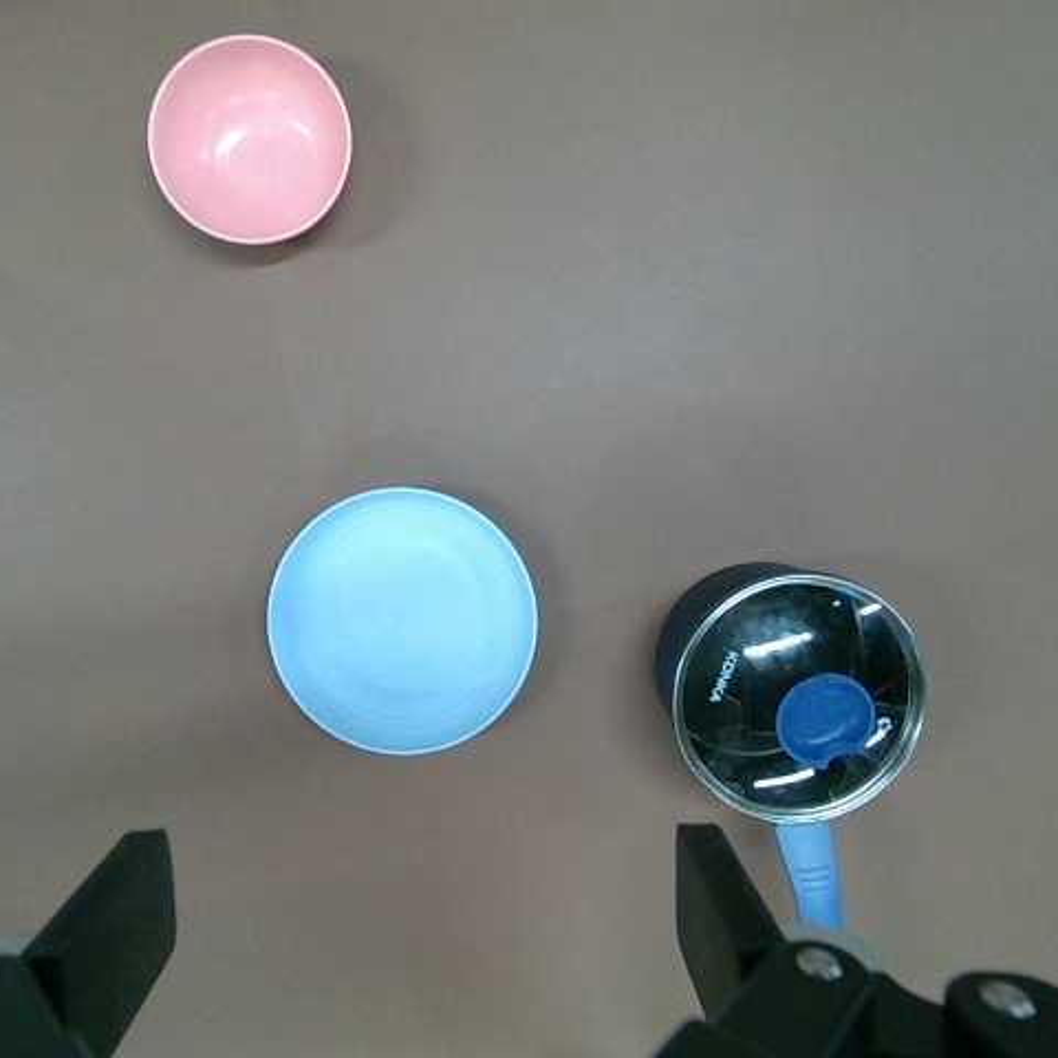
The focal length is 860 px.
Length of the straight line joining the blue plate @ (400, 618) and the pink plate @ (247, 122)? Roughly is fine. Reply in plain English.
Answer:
Roughly 38 centimetres in a straight line.
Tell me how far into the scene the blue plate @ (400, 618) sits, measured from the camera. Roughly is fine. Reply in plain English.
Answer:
The depth is 65 centimetres.
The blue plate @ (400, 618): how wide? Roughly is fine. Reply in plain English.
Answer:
Maybe 20 centimetres.
